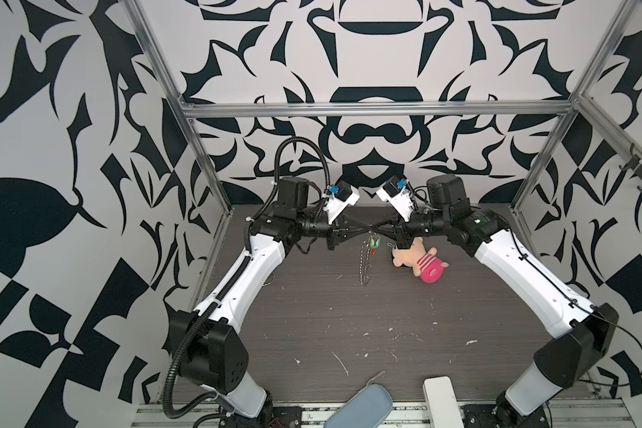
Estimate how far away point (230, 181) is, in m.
1.184
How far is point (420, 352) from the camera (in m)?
0.876
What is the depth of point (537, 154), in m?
1.114
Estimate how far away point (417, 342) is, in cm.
89.2
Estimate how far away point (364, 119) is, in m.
1.009
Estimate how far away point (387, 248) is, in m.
1.103
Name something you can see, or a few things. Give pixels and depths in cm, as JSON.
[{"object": "metal keyring with chain", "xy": [365, 251], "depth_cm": 79.1}, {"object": "pink plush doll", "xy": [425, 265], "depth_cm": 98.7}]
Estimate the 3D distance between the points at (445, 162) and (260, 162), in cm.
68.4
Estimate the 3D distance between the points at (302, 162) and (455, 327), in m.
0.770
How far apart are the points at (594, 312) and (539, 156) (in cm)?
83.3
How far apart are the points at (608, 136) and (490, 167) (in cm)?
39.4
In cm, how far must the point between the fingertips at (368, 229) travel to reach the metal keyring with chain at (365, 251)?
8.1
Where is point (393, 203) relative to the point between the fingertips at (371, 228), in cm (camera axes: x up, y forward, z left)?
4.9, -8.7, -4.0
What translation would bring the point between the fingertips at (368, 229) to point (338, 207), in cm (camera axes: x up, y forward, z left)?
4.5, -7.4, 6.7
